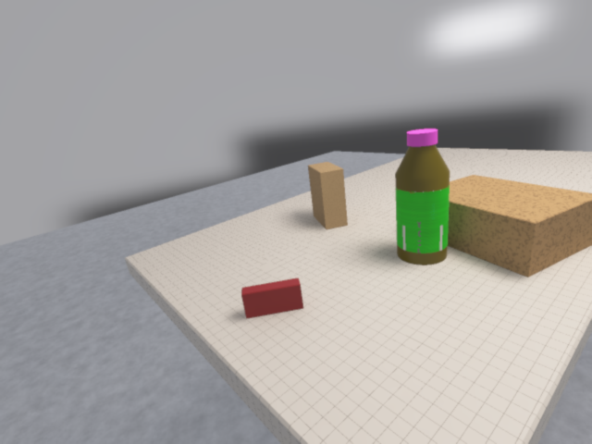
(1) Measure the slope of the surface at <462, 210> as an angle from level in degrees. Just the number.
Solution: 89
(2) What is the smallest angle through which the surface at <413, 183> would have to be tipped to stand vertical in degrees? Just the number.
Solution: 1
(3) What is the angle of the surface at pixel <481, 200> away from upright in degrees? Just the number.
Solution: 90
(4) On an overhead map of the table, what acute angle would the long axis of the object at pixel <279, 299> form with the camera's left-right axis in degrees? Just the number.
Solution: 7
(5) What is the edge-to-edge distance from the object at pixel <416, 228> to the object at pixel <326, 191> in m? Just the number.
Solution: 0.109
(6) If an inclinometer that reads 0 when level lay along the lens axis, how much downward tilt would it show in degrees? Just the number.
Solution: 20
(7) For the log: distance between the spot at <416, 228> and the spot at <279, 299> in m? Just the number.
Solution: 0.165
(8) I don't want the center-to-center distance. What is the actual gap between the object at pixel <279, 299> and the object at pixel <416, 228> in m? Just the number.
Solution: 0.133
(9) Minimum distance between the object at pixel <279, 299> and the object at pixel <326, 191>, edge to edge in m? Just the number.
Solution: 0.184
